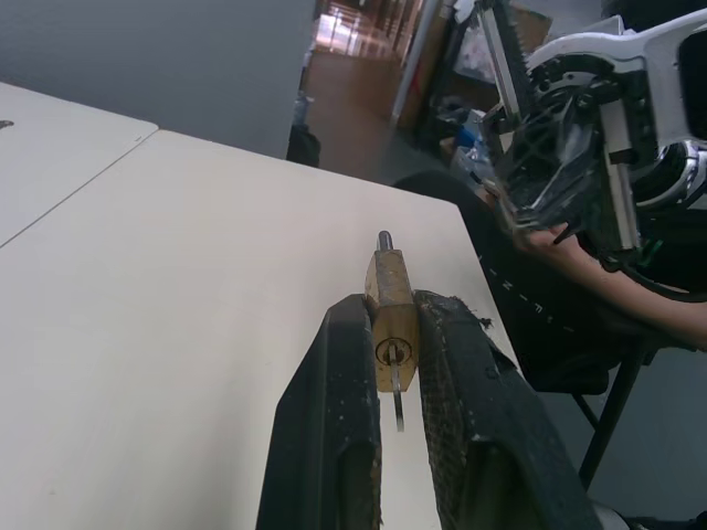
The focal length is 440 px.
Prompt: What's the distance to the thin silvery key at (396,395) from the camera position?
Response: 9.6 centimeters

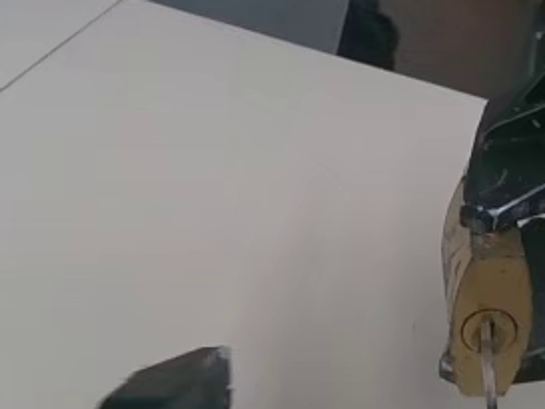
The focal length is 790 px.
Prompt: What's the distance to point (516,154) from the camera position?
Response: 11.2 centimeters

